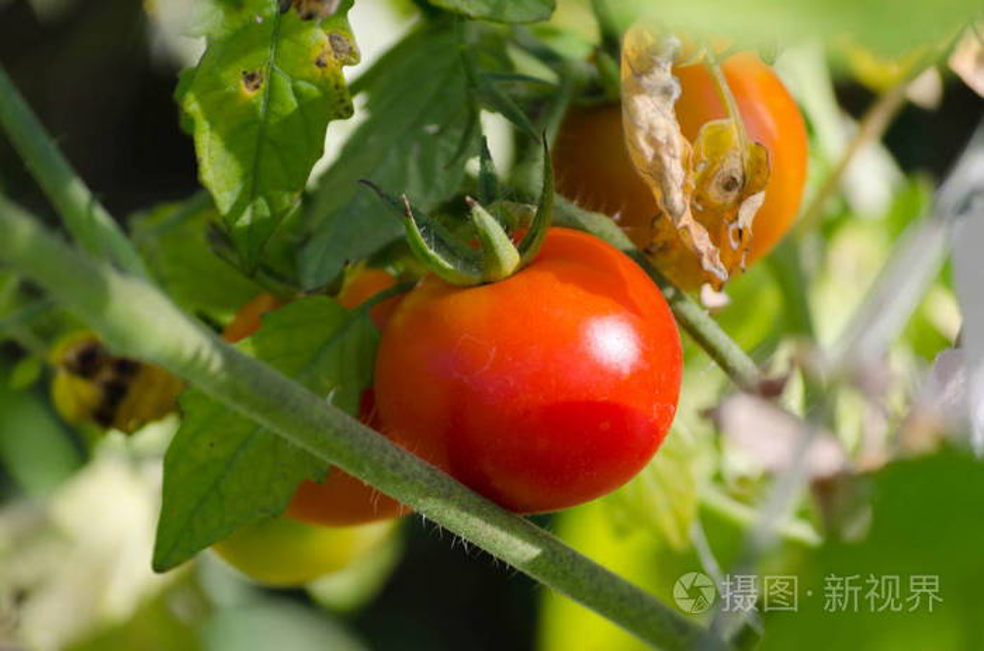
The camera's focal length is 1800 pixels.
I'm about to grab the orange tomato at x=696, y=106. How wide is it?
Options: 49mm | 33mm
49mm
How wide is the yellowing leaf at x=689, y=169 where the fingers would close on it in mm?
21mm
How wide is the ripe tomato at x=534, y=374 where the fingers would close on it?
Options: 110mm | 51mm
51mm
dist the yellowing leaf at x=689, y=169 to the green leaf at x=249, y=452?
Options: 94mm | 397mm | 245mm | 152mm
94mm
